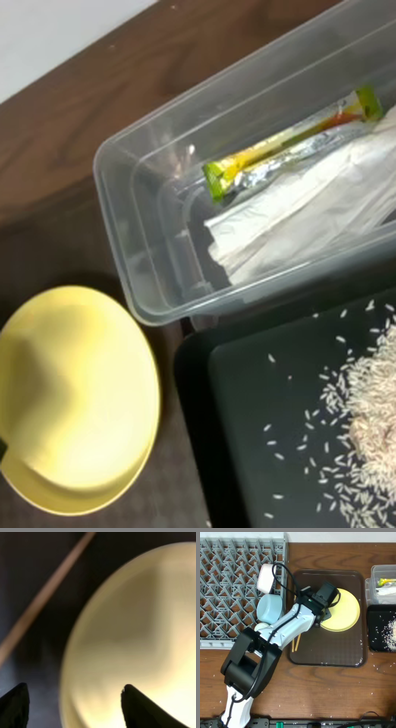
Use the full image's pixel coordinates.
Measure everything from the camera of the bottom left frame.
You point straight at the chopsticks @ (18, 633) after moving 3.6cm to the left and 2.0cm up.
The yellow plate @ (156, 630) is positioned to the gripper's right.
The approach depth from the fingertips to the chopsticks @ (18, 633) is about 3.1cm.
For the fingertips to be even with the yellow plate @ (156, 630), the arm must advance 5.0cm.
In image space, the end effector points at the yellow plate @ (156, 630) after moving up.
